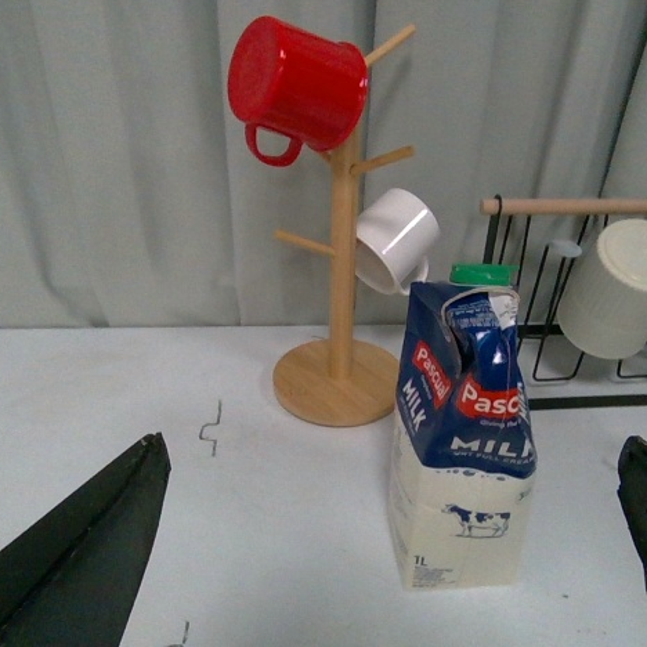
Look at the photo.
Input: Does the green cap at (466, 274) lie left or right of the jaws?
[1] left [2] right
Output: 2
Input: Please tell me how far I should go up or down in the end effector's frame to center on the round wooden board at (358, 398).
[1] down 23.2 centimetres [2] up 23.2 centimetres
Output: 1
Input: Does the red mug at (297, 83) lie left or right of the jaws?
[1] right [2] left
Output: 2
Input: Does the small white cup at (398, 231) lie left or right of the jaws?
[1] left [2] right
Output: 2
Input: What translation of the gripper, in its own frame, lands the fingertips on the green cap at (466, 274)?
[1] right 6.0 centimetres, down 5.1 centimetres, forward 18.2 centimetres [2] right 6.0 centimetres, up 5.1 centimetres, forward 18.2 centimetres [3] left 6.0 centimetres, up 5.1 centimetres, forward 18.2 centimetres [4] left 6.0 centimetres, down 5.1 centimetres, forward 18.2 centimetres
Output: 1
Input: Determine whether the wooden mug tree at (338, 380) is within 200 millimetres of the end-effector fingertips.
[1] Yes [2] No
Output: 2
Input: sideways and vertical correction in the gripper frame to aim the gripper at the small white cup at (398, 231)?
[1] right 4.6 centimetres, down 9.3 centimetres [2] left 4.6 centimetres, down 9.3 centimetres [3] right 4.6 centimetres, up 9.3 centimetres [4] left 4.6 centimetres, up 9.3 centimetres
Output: 1
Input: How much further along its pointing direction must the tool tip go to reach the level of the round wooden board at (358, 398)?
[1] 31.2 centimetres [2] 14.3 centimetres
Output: 1
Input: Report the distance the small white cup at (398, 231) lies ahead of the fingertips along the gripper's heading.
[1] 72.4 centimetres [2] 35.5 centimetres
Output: 2
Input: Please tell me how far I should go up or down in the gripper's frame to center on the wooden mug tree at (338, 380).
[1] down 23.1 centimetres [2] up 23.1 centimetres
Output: 1
